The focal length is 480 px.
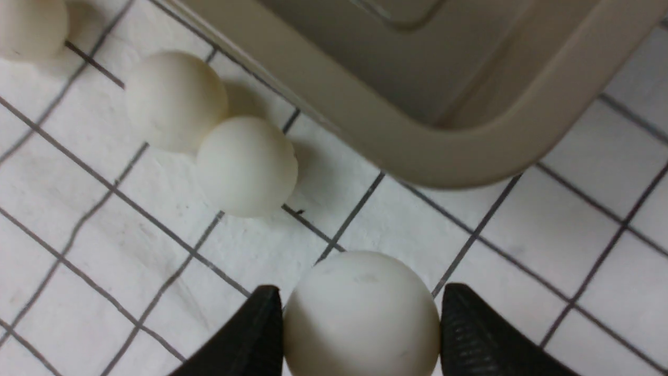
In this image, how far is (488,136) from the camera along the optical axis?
99mm

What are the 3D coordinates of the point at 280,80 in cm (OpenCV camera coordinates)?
(-1.2, -2.4, 10.8)

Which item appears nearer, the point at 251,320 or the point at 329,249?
the point at 251,320

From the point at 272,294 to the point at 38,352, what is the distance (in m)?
0.15

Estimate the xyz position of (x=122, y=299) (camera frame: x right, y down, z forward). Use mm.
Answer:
(-88, 46, 201)

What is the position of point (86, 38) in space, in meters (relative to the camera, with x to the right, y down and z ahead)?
(-0.108, -0.065, 0.214)

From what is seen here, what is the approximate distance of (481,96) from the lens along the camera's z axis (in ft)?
0.58

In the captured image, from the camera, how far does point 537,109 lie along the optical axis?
0.10 meters

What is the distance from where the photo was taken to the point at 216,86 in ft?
0.59

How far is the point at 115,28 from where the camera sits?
212 mm

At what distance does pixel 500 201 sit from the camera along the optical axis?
7.39 inches

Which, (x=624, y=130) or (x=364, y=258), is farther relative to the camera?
(x=624, y=130)

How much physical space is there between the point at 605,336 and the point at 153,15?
226 mm

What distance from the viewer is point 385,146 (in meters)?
0.10

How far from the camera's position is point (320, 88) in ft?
0.35

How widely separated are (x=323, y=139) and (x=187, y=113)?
0.05m

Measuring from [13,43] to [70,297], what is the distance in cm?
10.6

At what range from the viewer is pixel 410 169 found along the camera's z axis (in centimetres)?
10.3

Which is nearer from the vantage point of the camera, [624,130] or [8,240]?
[624,130]

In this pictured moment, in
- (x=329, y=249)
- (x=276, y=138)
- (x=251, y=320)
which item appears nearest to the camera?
(x=251, y=320)

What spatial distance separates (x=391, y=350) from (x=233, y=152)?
0.316 feet

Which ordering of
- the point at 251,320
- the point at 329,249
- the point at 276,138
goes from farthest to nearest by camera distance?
the point at 329,249
the point at 276,138
the point at 251,320

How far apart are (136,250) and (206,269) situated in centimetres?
3.1
